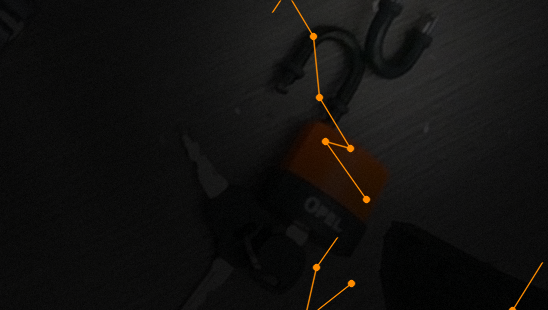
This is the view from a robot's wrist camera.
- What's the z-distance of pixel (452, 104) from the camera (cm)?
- 32.9 centimetres
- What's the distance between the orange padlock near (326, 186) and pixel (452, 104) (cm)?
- 8.9 centimetres
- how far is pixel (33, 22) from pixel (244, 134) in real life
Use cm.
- 9.7 centimetres
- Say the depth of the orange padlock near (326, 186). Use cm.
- 27.8 centimetres
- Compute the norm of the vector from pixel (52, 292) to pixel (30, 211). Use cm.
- 3.4 centimetres
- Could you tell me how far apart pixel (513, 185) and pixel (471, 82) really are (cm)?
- 5.8 centimetres
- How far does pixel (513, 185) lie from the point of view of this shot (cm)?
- 35.0 centimetres
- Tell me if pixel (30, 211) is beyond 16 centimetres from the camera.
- yes
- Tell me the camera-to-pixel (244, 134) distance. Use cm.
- 28.5 centimetres
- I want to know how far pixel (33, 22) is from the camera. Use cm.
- 24.3 centimetres
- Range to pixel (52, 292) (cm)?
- 25.6 centimetres
